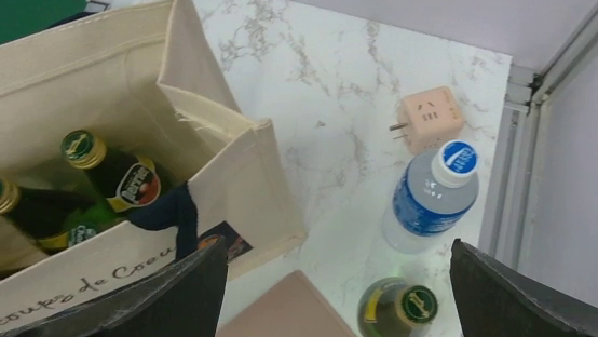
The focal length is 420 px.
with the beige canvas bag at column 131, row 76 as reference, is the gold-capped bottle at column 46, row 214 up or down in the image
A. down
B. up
A.
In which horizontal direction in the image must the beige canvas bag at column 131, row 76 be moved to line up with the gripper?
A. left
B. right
B.
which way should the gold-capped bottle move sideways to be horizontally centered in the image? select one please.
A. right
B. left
A.
